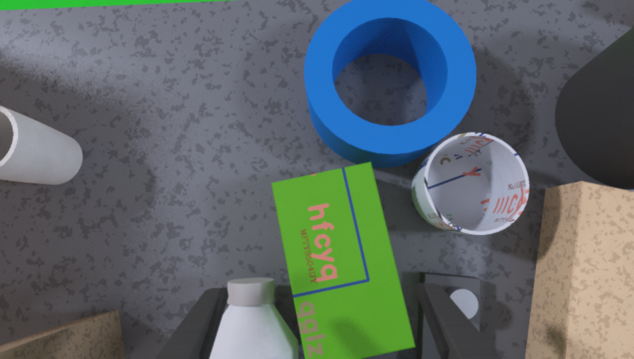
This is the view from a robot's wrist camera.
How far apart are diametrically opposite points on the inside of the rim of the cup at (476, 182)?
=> 6.1cm
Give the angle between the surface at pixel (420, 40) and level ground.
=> 90°
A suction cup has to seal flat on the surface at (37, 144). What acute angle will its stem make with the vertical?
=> 89°
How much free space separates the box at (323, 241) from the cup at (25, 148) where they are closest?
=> 15.8cm
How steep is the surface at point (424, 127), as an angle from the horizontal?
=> 0°
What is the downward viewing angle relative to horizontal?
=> 81°
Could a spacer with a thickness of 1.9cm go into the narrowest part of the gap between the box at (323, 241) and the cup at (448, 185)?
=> yes
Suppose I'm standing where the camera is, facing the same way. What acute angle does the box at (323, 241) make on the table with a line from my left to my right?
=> 78°
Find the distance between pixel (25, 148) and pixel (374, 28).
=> 24.3cm
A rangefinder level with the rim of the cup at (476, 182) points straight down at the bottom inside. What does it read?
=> 4.3cm
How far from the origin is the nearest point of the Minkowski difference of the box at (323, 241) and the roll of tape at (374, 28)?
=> 0.7cm
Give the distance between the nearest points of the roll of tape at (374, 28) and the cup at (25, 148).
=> 18.1cm
